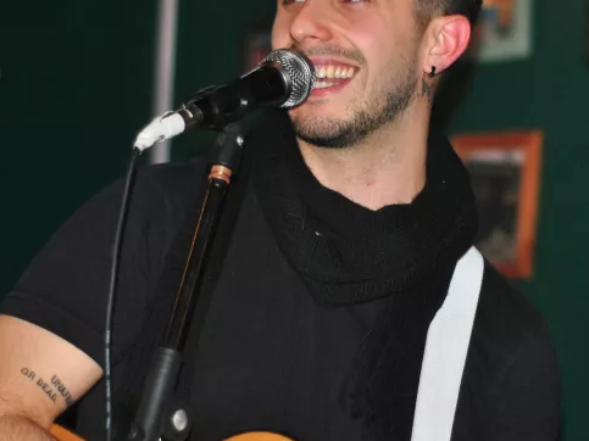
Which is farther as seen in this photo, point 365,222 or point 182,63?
point 182,63

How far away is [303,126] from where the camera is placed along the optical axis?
12.5 ft

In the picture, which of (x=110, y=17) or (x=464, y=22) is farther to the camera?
(x=110, y=17)

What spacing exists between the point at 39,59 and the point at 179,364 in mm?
3738

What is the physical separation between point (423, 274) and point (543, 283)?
6.91 feet

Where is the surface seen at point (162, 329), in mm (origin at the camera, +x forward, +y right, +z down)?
(3605, -174, 144)

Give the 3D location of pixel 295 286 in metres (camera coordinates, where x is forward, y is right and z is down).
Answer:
(4.07, 0.00, 0.10)

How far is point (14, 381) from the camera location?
3.53 meters

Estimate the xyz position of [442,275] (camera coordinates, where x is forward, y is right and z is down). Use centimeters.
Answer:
(434, 24, 9)

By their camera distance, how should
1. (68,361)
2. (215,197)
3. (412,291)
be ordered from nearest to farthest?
(215,197) < (68,361) < (412,291)

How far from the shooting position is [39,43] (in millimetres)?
6463

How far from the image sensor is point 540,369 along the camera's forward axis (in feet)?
14.3

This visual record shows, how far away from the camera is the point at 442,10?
425 cm

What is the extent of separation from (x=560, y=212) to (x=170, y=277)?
2639 millimetres

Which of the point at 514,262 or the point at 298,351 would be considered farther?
the point at 514,262

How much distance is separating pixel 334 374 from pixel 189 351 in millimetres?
254

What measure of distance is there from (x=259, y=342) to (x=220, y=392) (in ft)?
0.37

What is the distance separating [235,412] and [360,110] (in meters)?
0.47

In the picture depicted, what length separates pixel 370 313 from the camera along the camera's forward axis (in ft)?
13.7

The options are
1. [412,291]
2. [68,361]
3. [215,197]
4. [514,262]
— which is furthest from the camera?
[514,262]

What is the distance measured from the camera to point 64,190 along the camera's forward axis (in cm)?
669

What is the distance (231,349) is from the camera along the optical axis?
3.99 meters

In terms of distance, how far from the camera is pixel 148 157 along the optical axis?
7.38m
